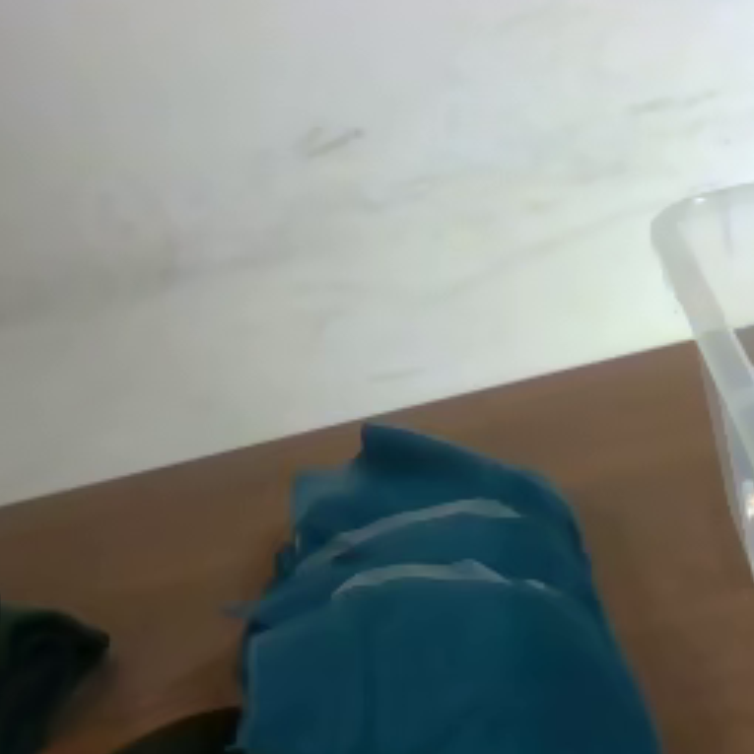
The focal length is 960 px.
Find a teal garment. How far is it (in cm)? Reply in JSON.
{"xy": [436, 696], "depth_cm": 27.7}
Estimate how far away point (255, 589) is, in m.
0.485
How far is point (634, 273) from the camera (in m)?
0.599
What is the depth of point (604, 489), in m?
0.484
